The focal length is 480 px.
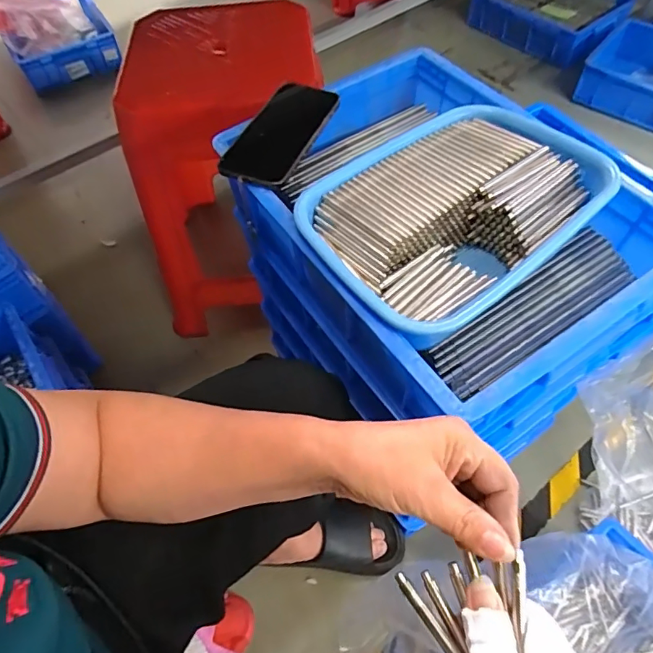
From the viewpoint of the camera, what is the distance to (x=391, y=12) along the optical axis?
4.877ft

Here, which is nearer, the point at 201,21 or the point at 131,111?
the point at 131,111

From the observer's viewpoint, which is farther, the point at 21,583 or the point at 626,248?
the point at 626,248

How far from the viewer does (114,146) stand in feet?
3.672

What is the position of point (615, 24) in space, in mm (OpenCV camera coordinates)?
(846, -884, 1404)

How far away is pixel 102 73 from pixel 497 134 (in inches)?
51.52

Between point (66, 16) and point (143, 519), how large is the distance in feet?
5.341

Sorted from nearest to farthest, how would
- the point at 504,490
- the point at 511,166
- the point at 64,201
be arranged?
the point at 504,490 → the point at 511,166 → the point at 64,201

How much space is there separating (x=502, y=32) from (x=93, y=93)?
139.3 centimetres

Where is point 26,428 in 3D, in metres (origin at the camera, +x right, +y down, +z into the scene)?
(-0.173, 0.059, 0.276)

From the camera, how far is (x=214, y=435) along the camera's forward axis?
1.074ft

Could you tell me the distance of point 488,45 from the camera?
1.538 metres

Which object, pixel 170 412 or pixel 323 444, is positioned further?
pixel 170 412

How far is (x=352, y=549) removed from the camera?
69.8cm

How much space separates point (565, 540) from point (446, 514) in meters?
0.480

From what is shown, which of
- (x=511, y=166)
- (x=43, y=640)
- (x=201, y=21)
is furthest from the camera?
(x=201, y=21)

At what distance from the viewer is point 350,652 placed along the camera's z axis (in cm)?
67.4

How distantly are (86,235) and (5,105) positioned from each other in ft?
1.774

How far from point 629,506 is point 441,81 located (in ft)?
2.294

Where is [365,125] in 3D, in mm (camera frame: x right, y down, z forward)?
(51, -264, 628)

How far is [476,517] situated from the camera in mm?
279

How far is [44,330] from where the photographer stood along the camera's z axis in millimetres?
778

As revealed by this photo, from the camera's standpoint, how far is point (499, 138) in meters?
0.519
